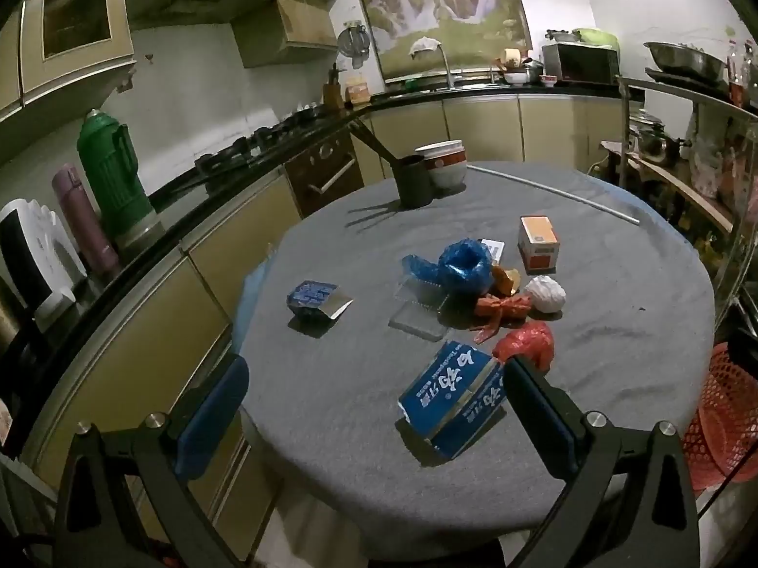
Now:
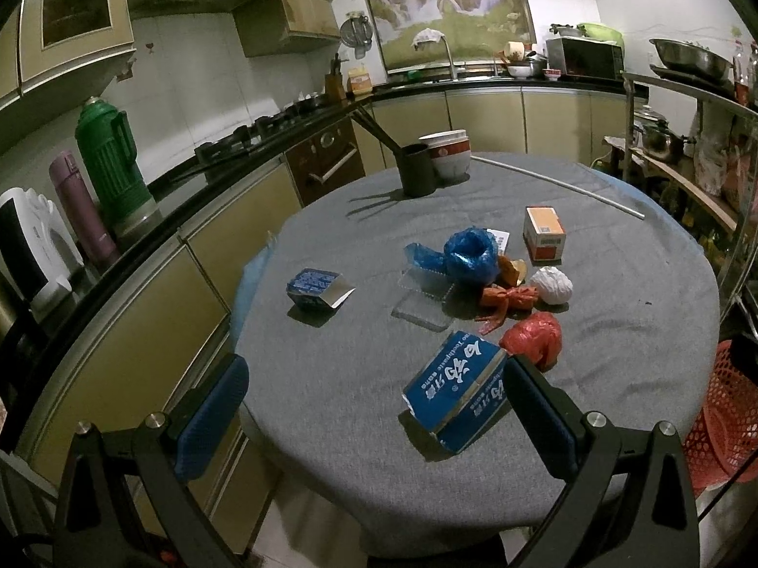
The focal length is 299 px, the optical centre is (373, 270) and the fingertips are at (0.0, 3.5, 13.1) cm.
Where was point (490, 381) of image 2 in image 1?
[482, 389]
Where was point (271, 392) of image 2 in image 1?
[271, 400]
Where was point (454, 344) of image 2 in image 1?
[447, 354]
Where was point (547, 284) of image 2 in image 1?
[540, 293]
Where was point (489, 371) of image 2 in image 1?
[481, 379]
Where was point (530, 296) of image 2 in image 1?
[523, 305]
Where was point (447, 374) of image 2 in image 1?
[441, 382]
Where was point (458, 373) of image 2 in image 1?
[451, 381]
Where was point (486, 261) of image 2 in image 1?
[479, 272]
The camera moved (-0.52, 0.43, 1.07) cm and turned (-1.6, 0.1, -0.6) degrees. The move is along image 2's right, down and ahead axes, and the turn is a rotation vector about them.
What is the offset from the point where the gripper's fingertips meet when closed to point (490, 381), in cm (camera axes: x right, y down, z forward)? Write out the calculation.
In image 1: (482, 389)
Lens distortion: too large to triangulate
Estimated depth ≈ 21.4 cm
Right of the camera ≈ 9.3 cm
Down from the camera ≈ 8.9 cm
From the fingertips = (right, down, depth) − fingertips = (9.3, 8.9, 21.4) − (0.0, 3.5, 13.1) = (9.3, 5.4, 8.3) cm
Between the fingers? no
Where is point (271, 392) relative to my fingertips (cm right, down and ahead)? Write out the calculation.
In image 1: (271, 400)
Lens distortion: too large to triangulate
Estimated depth ≈ 31.2 cm
Right of the camera ≈ -11.9 cm
Down from the camera ≈ 14.2 cm
From the fingertips = (right, down, depth) − fingertips = (-11.9, 14.2, 31.2) − (0.0, 3.5, 13.1) = (-11.9, 10.7, 18.1) cm
Between the fingers? no
